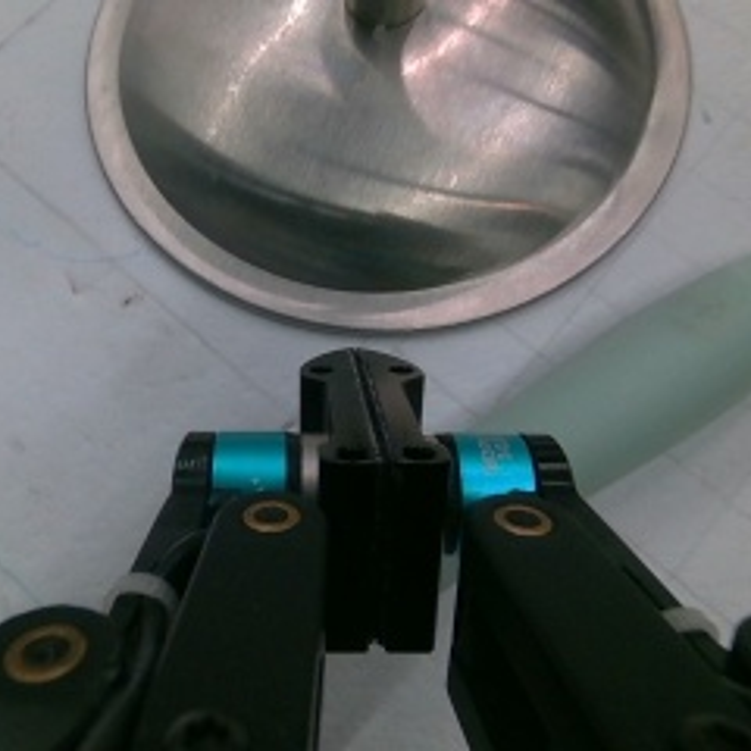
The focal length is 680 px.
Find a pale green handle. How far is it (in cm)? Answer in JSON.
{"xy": [680, 361], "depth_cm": 12.8}
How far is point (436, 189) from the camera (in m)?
0.154
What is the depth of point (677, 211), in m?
0.154
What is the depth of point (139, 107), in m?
0.165
